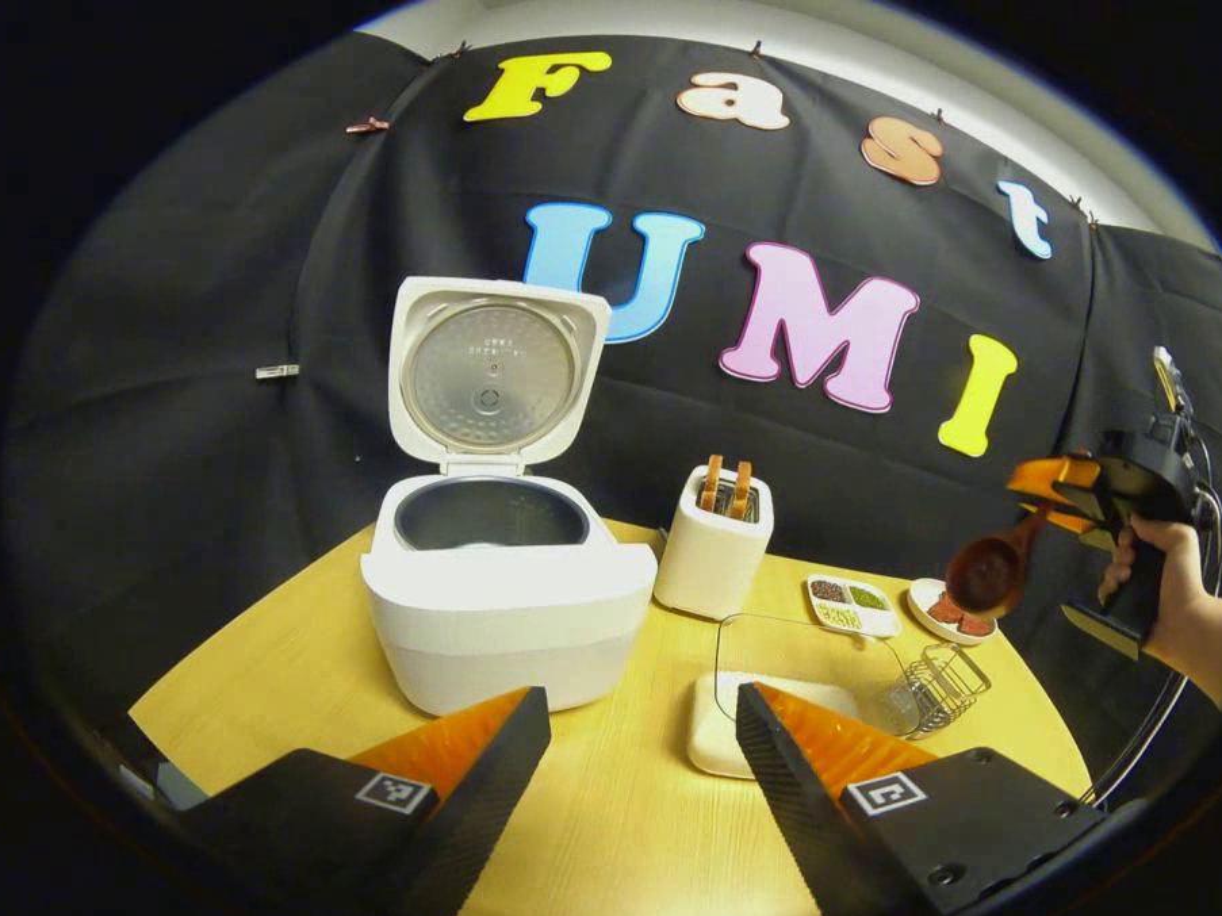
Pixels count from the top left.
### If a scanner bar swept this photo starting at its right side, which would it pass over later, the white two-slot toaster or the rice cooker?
the rice cooker

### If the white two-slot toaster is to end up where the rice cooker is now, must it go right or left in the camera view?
left

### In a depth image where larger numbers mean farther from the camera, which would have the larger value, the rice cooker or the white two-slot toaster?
the white two-slot toaster

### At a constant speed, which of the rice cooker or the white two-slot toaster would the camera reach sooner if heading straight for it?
the rice cooker

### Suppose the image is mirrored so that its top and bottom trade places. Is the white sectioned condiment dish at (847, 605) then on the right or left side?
right

